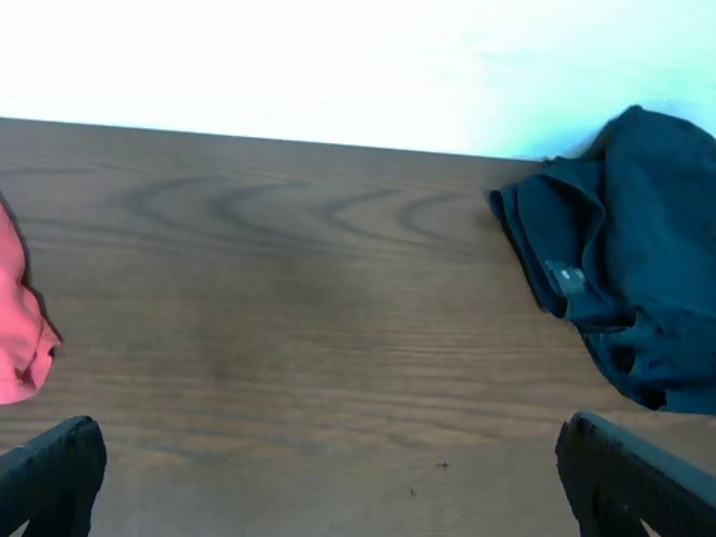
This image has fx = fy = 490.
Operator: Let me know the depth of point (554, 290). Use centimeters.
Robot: 52.5 centimeters.
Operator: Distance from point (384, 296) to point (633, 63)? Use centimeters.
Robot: 37.2 centimeters.
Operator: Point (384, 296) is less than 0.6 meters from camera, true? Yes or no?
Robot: Yes.
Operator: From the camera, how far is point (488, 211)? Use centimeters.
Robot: 59.8 centimeters.
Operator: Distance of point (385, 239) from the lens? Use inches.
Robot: 21.2 inches.
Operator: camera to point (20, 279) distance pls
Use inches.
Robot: 15.6 inches.
